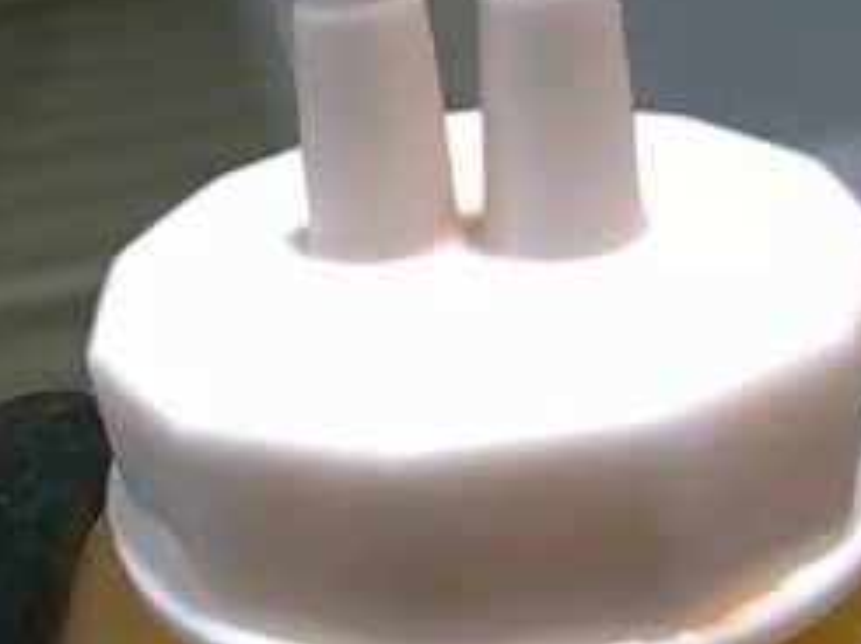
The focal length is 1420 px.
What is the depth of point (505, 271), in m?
0.062
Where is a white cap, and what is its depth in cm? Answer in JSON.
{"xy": [505, 414], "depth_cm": 5.4}
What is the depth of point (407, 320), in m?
0.060
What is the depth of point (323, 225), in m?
0.064
